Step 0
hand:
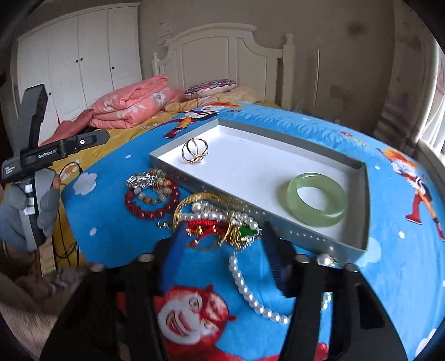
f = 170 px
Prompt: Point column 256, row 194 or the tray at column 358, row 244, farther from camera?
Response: Point column 256, row 194 is more distant.

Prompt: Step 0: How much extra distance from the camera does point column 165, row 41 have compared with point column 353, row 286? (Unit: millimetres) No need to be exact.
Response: About 1269 mm.

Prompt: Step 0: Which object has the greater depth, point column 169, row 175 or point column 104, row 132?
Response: Point column 169, row 175 sits farther back.

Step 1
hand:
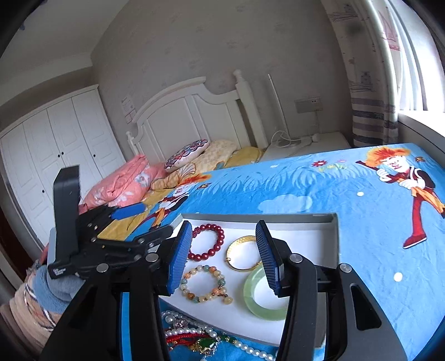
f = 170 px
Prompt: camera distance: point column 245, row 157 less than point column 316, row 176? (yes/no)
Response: No

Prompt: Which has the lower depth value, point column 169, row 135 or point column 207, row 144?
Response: Point column 207, row 144, I think.

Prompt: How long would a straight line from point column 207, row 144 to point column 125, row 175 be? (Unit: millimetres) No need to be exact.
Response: About 647 mm.

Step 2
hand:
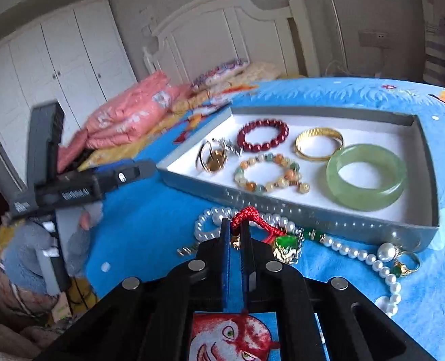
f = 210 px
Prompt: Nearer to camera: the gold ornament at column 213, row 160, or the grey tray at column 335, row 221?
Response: The grey tray.

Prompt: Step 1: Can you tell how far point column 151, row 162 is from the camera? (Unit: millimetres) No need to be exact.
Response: About 1850 mm.

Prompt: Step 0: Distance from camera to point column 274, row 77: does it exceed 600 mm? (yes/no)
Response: Yes

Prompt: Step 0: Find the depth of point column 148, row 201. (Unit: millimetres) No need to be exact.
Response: Around 202 mm.

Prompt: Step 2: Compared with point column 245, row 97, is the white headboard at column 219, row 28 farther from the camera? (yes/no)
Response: Yes

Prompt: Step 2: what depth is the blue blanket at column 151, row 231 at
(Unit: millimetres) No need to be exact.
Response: Roughly 216 mm from the viewpoint.

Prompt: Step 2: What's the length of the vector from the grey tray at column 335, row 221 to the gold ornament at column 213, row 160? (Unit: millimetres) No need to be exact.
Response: Roughly 169 mm.

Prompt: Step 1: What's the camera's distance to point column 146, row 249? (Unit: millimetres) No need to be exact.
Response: Roughly 163 mm.

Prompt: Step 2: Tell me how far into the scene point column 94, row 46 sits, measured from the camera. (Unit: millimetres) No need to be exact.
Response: Maybe 1594 mm.

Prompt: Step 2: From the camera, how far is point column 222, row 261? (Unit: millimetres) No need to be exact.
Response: I'd estimate 84 mm.

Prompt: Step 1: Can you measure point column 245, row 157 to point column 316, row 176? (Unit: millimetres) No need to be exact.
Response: Estimated: 750 mm.

